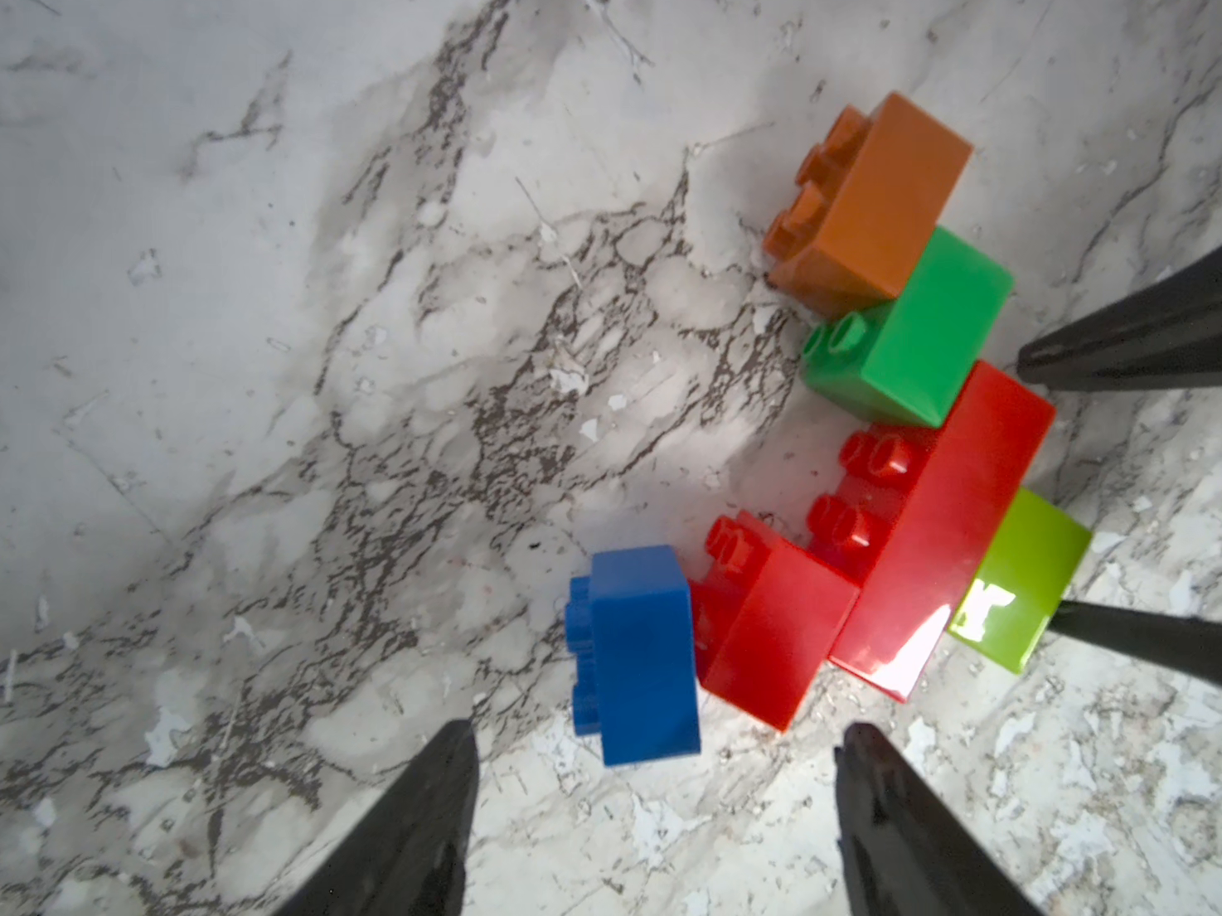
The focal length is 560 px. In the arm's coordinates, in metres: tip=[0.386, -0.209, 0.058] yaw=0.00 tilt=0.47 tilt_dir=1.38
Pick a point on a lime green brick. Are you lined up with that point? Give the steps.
Lime green brick: at (1036, 551)
Spot straight below the gripper: (649, 717)
Offset right in the picture ≈ 0.085 m
Offset up in the picture ≈ 0.025 m
Picture right, in the arm's axes = (cos(yaw), sin(yaw)) = (cos(0.00), sin(0.00)) = (1.000, 0.000)
Picture up, in the arm's axes = (-sin(yaw), cos(yaw)) = (0.000, 1.000)
Move = offset right × picture right + offset up × picture up = 0.085 × (1.000, 0.000) + 0.025 × (0.000, 1.000) = (0.085, 0.025) m
Target = tip + move = (0.386, -0.209) + (0.085, 0.025) = (0.471, -0.184) m
Distance to move = √(0.085² + 0.025²) = 0.089 m
Lined up (within 0.02 m)? 0.089 ≥ 0.02, so no
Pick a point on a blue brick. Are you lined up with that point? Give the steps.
Blue brick: at (627, 613)
Spot straight below the gripper: (649, 717)
Offset right in the picture ≈ -0.004 m
Offset up in the picture ≈ 0.018 m
Picture right, in the arm's axes = (cos(yaw), sin(yaw)) = (cos(0.00), sin(0.00)) = (1.000, 0.000)
Picture up, in the arm's axes = (-sin(yaw), cos(yaw)) = (0.000, 1.000)
Move = offset right × picture right + offset up × picture up = -0.004 × (1.000, 0.000) + 0.018 × (0.000, 1.000) = (-0.004, 0.018) m
Target = tip + move = (0.386, -0.209) + (-0.004, 0.018) = (0.382, -0.191) m
Distance to move = √((-0.004)² + 0.018²) = 0.018 m
Lined up (within 0.02 m)? 0.018 < 0.02, so yes
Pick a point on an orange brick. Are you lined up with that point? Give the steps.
Orange brick: at (875, 181)
Spot straight below the gripper: (649, 717)
Offset right in the picture ≈ 0.043 m
Offset up in the picture ≈ 0.094 m
Picture right, in the arm's axes = (cos(yaw), sin(yaw)) = (cos(0.00), sin(0.00)) = (1.000, 0.000)
Picture up, in the arm's axes = (-sin(yaw), cos(yaw)) = (0.000, 1.000)
Move = offset right × picture right + offset up × picture up = 0.043 × (1.000, 0.000) + 0.094 × (0.000, 1.000) = (0.043, 0.094) m
Target = tip + move = (0.386, -0.209) + (0.043, 0.094) = (0.429, -0.115) m
Distance to move = √(0.043² + 0.094²) = 0.103 m
Lined up (within 0.02 m)? 0.103 ≥ 0.02, so no
